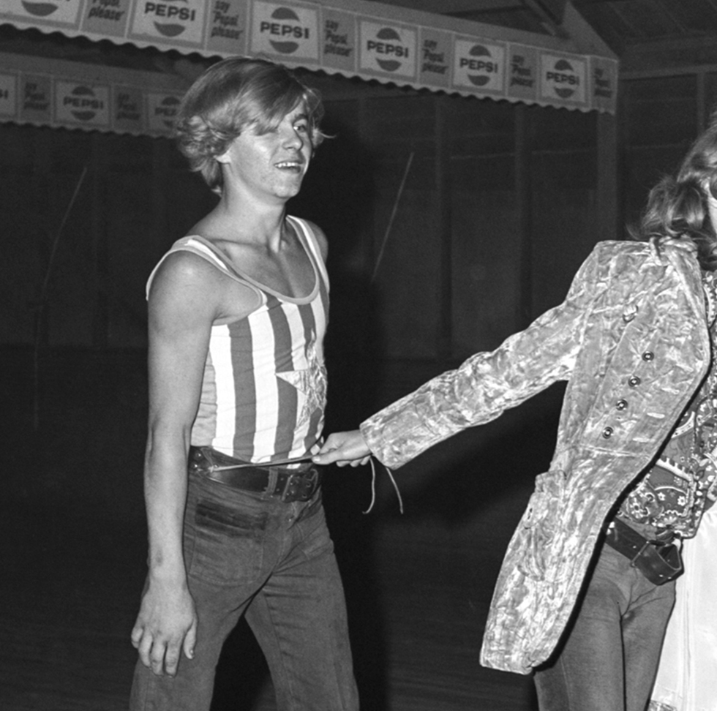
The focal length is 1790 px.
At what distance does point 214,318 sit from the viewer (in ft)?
10.8

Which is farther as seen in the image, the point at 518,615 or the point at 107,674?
the point at 107,674

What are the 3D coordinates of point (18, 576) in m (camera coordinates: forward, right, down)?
(11.14, -2.08, 1.36)

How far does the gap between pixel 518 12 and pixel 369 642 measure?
18.3 ft

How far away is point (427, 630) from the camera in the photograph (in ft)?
30.1

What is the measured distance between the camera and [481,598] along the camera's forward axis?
34.0ft

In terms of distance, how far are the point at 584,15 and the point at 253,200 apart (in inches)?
366

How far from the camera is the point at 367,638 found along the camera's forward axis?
9.00 m

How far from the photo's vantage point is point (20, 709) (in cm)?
708

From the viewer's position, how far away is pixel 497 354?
3.00 m

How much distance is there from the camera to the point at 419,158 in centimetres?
1356

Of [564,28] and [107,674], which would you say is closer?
[107,674]

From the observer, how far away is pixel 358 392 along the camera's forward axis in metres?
13.3

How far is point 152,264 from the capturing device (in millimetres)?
15311

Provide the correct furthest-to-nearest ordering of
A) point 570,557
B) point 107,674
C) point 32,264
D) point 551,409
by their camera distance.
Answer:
point 32,264, point 551,409, point 107,674, point 570,557

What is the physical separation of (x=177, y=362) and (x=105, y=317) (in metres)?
12.5

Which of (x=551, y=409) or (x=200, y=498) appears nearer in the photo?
(x=200, y=498)

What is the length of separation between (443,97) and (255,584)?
408 inches

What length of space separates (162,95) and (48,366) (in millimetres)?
3535

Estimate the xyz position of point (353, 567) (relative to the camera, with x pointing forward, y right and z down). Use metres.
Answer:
(11.55, -0.04, 1.37)

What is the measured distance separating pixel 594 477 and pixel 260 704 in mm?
4489

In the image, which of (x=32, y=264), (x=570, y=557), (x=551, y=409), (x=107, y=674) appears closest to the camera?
(x=570, y=557)

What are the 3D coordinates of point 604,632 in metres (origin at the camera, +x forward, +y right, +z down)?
(2.92, 0.41, 0.46)
